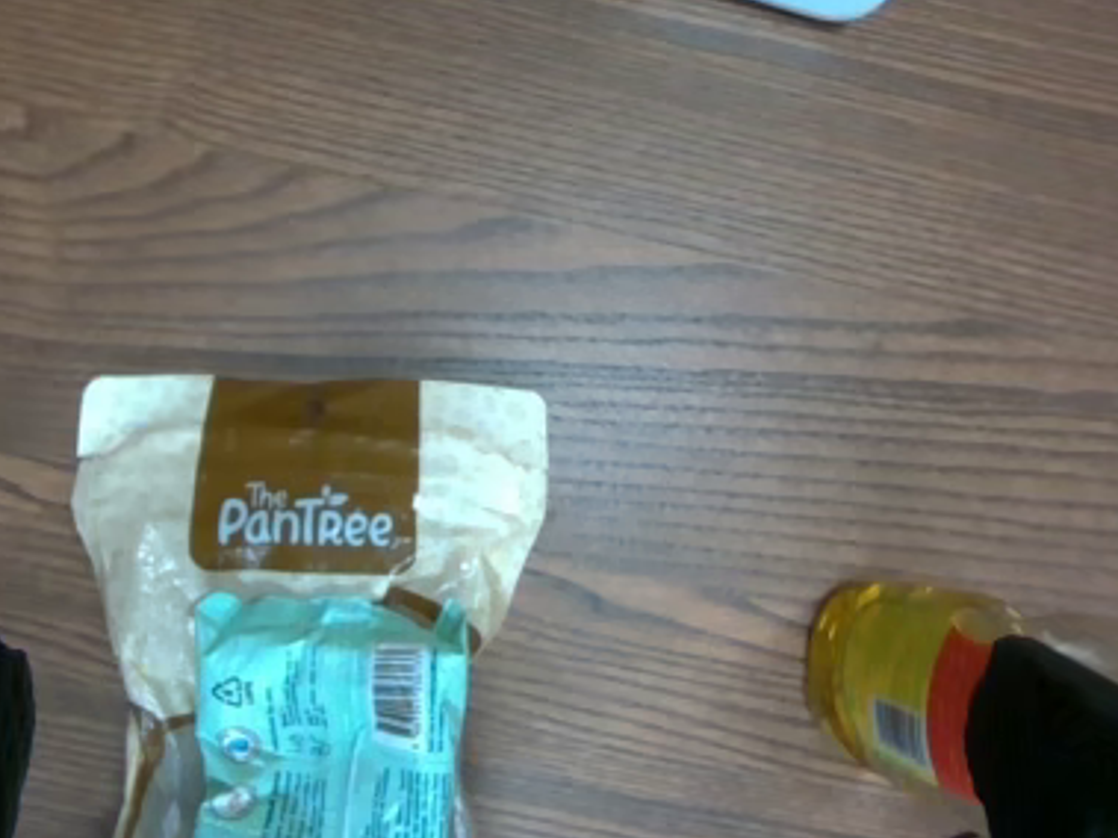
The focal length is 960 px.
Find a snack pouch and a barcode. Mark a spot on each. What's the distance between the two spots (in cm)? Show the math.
Snack pouch: pixel (308, 508), depth ≈ 29.7 cm
Barcode: pixel (390, 688), depth ≈ 26.9 cm
Offset in the image plane ≈ 5.4 cm
Depth offset = 29.7 − 26.9 = 2.8 cm
Total distance = √(offset in the image plane² + depth offset²) = √(5.4² + 2.8²) = 6.1 cm
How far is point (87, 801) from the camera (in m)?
0.312
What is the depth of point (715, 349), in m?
0.355
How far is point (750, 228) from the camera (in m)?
0.363
